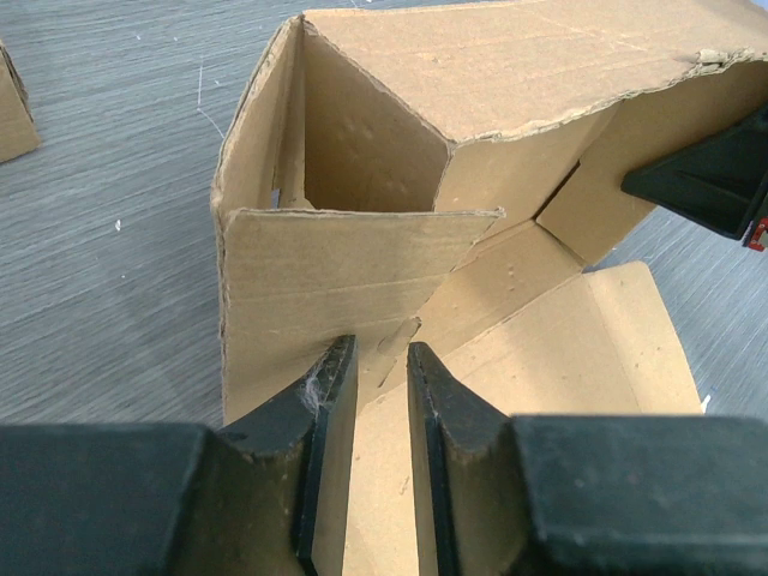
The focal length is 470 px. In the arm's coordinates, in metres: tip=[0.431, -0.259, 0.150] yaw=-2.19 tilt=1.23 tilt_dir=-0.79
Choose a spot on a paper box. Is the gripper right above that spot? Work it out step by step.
Paper box: pixel (390, 126)
Spot straight below the gripper: (377, 343)
Error right in the image ≈ -0.022 m (measured parallel to the ground, though from here the point appears right of the landing spot)
Error up in the image ≈ 0.040 m
Image right, in the arm's axes = (cos(yaw), sin(yaw)) = (cos(-2.19), sin(-2.19)) = (-0.580, -0.814)
Image up, in the arm's axes = (-sin(yaw), cos(yaw)) = (0.814, -0.580)
Move = error right * image right + error up * image up = -0.022 * (-0.580, -0.814) + 0.040 * (0.814, -0.580) = (0.045, -0.005) m
Target = tip + move = (0.431, -0.259) + (0.045, -0.005) = (0.476, -0.264) m
Distance to move = sqrt(0.045^2 + (-0.005)^2) = 0.045 m
Lined up (within 0.02 m)? 0.045 >= 0.02, so no
